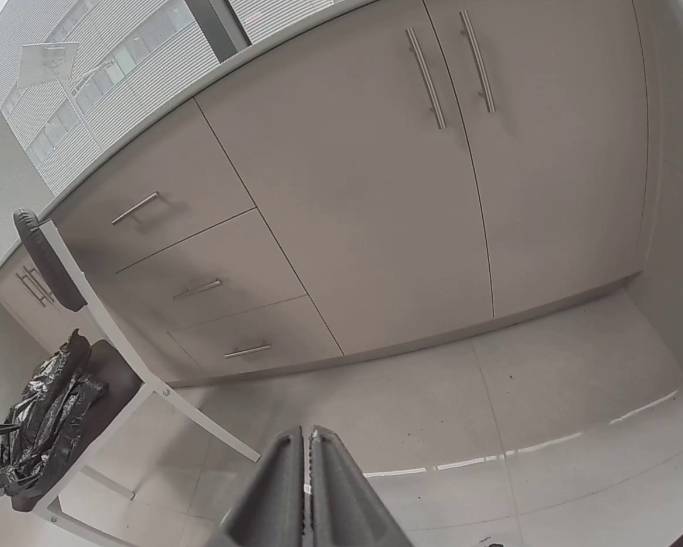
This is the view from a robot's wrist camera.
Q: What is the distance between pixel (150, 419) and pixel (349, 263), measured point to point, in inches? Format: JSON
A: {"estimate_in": 40.3}
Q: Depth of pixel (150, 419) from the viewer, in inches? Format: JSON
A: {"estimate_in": 38.0}
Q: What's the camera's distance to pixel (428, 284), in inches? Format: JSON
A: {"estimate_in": 24.6}
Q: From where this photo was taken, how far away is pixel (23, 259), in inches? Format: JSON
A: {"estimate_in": 24.1}
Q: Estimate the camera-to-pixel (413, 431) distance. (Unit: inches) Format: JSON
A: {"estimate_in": 25.9}
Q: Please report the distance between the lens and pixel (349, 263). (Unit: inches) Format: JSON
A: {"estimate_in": 23.6}
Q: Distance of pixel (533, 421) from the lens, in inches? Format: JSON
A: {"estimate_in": 22.3}
